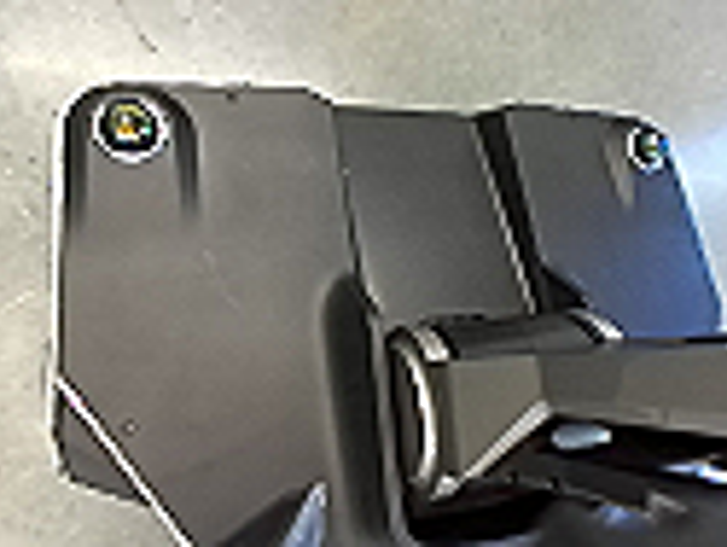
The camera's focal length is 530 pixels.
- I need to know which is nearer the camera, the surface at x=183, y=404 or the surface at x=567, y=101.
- the surface at x=183, y=404
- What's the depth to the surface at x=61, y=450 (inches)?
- ~15.8 in
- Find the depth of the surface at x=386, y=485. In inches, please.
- ~15.0 in
